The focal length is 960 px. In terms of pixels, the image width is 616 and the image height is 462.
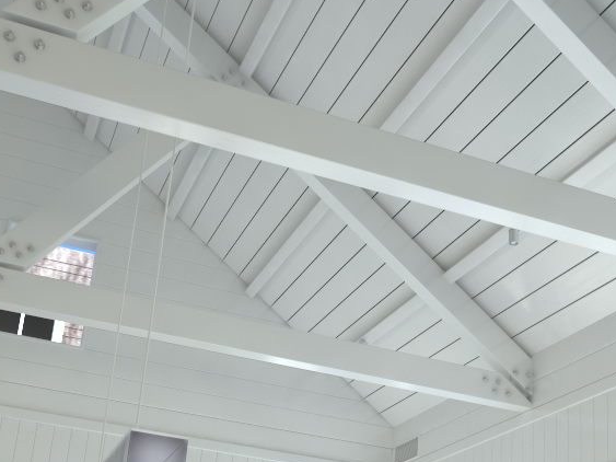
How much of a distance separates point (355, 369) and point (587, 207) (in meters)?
2.32

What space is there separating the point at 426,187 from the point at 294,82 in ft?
9.03

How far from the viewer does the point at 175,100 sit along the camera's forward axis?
3.81 m

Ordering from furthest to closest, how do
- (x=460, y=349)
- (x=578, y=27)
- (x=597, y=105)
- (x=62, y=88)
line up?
(x=460, y=349) > (x=597, y=105) > (x=578, y=27) > (x=62, y=88)

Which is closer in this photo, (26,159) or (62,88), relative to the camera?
(62,88)

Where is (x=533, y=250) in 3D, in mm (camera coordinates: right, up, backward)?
(1421, -122, -6133)

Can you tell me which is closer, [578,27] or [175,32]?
[578,27]

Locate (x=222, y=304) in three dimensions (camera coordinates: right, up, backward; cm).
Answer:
(-76, -65, -861)

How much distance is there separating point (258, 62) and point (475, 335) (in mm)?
2352

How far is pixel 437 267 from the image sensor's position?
677 cm

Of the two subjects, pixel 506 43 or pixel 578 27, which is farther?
pixel 506 43

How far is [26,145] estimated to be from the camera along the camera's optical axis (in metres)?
8.58

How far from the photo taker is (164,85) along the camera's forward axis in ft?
12.5

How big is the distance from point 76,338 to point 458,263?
637 centimetres

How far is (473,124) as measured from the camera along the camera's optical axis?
5.83m

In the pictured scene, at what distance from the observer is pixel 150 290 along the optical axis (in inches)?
332

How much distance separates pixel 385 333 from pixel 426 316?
60 centimetres

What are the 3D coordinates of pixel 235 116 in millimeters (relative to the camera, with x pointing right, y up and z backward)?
(-278, 431, -3874)

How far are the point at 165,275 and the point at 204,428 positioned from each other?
140 centimetres

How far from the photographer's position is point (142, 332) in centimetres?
586

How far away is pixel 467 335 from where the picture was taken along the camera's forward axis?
6690 millimetres

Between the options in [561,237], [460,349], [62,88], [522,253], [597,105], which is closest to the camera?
[62,88]

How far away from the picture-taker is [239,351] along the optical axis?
6.04 metres
